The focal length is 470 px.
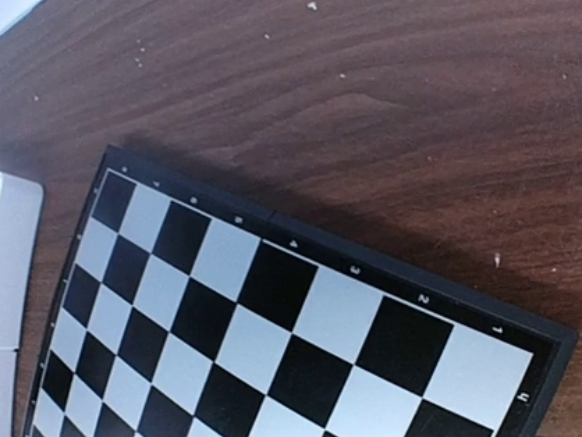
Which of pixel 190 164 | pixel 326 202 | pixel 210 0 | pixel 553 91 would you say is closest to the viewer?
pixel 553 91

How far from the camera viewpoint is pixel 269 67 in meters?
0.259

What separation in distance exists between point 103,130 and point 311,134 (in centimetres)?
17.0

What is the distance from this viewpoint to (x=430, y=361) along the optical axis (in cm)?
17.2

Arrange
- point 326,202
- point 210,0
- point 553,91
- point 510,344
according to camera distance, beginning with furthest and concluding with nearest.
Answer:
point 210,0
point 326,202
point 553,91
point 510,344

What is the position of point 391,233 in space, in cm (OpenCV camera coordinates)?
(4.5, 0.6, 20.7)

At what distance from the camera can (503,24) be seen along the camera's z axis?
7.83 inches

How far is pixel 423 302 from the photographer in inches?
7.02

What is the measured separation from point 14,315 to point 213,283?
21.0cm

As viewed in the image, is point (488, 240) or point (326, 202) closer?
point (488, 240)

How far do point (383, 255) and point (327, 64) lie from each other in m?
0.110

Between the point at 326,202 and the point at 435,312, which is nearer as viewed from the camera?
the point at 435,312

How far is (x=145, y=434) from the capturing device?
0.759ft

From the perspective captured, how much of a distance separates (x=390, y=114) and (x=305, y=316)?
10.2 centimetres

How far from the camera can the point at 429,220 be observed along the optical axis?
0.657 feet

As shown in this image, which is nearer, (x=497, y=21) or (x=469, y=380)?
(x=469, y=380)

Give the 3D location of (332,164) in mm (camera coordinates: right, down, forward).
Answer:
(20, -26, 228)

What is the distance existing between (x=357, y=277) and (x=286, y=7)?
0.168 meters

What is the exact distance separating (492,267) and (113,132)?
0.850 ft

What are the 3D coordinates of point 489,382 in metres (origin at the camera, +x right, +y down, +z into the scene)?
(0.074, 0.062, 0.160)

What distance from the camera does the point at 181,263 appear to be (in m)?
0.240

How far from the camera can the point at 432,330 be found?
175 millimetres

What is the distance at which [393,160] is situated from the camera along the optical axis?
0.700 feet
